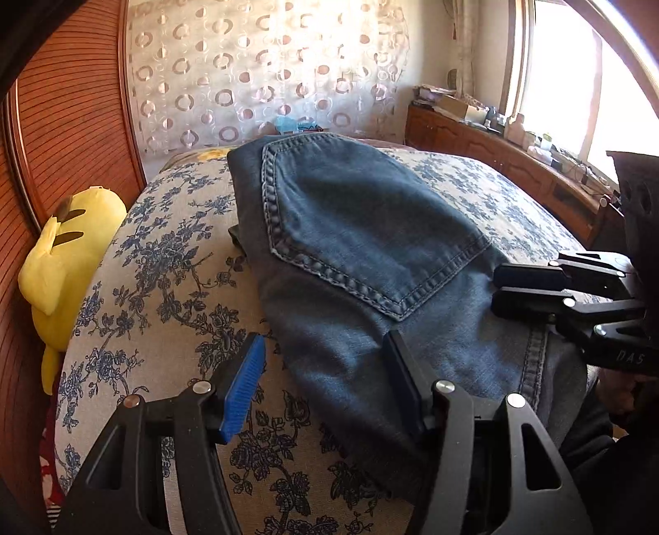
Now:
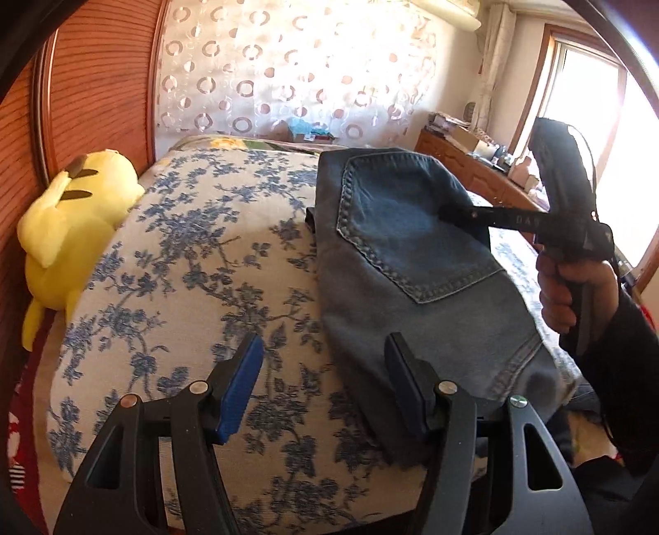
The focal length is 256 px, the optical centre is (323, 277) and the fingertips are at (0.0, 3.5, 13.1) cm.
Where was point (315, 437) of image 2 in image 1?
[307, 472]
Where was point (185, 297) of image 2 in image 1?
[160, 331]
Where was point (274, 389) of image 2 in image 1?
[257, 423]
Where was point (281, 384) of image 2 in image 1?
[263, 416]
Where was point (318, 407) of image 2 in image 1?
[307, 439]
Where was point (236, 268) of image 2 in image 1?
[209, 290]
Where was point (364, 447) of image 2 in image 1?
[362, 481]
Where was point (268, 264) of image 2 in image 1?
[243, 279]
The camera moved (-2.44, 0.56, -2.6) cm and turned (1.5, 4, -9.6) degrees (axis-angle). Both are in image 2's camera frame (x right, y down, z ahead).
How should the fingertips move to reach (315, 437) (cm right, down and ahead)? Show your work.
In image 1: (307, 472)
Lens distortion: too large to triangulate
Depth ~ 11.2 cm
Right of the camera ~ -0.4 cm
Down from the camera ~ 8.2 cm
From the fingertips = (right, down, depth) - fingertips = (-0.4, 8.2, 11.2) - (0.0, 3.5, 13.1) = (-0.4, 4.7, -1.9) cm
Would closing now pinch that exact spot? no
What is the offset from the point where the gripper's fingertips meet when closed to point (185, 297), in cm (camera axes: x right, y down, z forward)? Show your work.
In image 1: (160, 331)
Lens distortion: too large to triangulate
Depth ~ 15.3 cm
Right of the camera ~ -9.3 cm
Down from the camera ~ 1.3 cm
From the fingertips = (right, down, depth) - fingertips = (-9.3, 1.3, 15.3) - (0.0, 3.5, 13.1) = (-9.3, -2.2, 2.2) cm
Would closing now pinch that exact spot? no
